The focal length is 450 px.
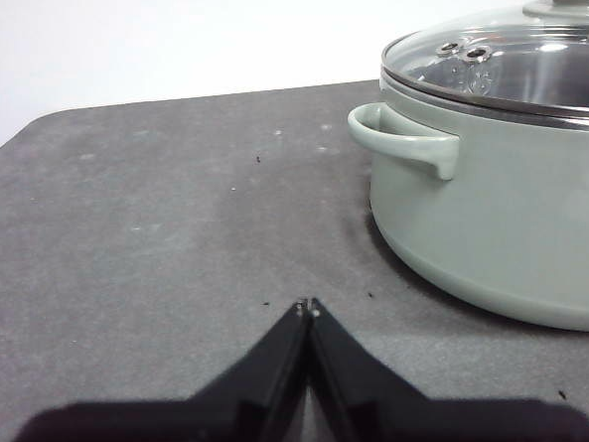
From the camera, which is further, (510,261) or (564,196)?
(510,261)

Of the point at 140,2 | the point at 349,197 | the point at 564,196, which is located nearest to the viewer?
the point at 564,196

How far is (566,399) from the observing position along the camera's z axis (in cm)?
23.1

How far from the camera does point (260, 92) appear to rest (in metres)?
0.742

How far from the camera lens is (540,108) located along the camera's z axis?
0.202 meters

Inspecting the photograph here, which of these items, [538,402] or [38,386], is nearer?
[538,402]

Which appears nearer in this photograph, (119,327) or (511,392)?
(511,392)

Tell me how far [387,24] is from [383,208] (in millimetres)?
546

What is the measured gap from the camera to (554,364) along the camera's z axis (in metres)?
0.250

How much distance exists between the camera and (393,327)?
0.284m

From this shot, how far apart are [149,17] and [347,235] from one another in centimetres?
52.3

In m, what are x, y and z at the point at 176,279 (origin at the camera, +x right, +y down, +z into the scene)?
(-0.089, 0.044, 0.342)

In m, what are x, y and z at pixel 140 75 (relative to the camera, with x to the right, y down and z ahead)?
(-0.246, -0.232, 0.732)

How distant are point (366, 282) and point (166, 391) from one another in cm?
14.9

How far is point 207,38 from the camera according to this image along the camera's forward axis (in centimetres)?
71.8

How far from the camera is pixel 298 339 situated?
0.105 m

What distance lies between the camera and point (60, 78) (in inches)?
28.17

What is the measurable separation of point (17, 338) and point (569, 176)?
1.104ft

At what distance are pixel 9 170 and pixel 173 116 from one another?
0.740ft

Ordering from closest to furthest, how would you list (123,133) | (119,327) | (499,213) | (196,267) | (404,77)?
1. (499,213)
2. (404,77)
3. (119,327)
4. (196,267)
5. (123,133)

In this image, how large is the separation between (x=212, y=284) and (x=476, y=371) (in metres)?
0.186

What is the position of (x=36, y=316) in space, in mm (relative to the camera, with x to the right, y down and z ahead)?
(-178, 66, 318)

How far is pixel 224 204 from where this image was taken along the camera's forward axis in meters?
0.436
